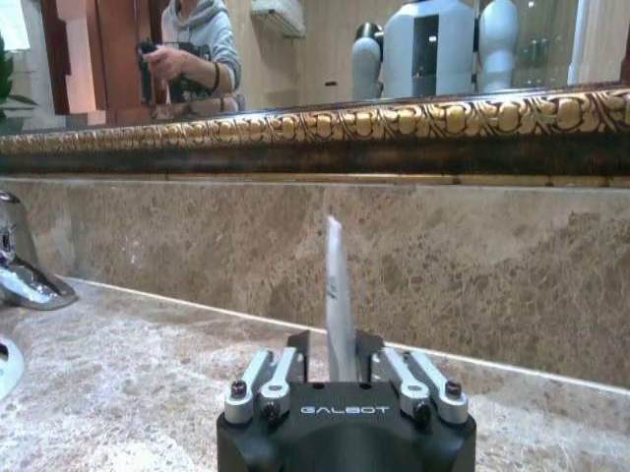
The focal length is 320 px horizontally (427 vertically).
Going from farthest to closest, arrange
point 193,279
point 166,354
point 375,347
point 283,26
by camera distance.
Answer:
1. point 283,26
2. point 193,279
3. point 166,354
4. point 375,347

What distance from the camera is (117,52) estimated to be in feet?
6.893

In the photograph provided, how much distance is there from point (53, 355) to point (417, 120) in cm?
39.8

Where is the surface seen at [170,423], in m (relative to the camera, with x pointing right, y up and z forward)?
(-0.109, -0.102, 0.240)

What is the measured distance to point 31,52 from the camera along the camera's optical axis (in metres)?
1.281

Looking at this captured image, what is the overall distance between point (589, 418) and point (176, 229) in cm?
44.0

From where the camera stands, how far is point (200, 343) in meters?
0.340

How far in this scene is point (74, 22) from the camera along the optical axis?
2.100 m

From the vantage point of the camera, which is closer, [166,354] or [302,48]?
[166,354]

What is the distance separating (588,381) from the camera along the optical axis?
0.264 m

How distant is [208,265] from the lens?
40.6 cm

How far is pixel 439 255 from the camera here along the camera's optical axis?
297mm

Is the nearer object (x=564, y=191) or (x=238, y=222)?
(x=564, y=191)

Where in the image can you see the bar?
[336,295]

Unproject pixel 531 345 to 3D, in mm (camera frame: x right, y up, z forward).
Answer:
(187, -68, 277)

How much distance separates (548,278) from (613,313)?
47mm

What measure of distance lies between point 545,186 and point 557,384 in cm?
12.4

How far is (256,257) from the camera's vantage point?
0.376 meters
